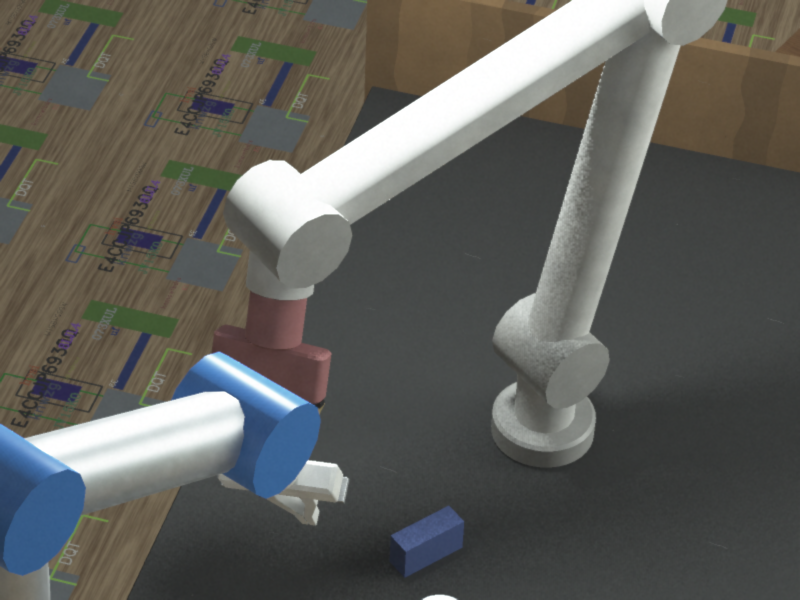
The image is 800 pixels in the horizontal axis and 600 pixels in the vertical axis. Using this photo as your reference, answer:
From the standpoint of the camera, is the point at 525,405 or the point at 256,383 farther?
the point at 525,405

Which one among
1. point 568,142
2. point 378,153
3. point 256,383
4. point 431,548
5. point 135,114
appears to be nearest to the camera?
point 256,383

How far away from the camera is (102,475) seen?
1.99 metres

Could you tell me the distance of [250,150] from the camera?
451.9 cm

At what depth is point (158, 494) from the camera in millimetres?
3899

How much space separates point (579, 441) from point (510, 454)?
82 millimetres

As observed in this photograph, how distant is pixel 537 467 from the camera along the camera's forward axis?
2941mm

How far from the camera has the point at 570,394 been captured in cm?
287.5

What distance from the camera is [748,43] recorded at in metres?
4.80

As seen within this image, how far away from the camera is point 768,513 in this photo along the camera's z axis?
9.513 feet

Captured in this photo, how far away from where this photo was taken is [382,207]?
3.27m

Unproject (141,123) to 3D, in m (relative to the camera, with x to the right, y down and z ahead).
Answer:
(-0.469, -0.320, 4.565)

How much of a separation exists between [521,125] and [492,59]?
2.717ft

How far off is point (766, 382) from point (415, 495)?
18.59 inches

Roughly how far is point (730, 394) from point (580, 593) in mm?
377

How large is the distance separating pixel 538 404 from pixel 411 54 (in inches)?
27.19

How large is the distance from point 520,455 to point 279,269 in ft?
1.69

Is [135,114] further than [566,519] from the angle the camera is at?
Yes

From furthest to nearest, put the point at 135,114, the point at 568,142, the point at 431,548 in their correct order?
the point at 135,114 > the point at 568,142 > the point at 431,548

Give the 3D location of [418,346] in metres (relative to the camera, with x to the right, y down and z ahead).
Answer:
(0.023, 0.057, 3.084)

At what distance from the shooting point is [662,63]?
2.64 metres

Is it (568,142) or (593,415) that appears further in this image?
(568,142)

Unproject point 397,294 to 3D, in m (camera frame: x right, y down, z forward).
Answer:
(-0.003, -0.007, 3.152)
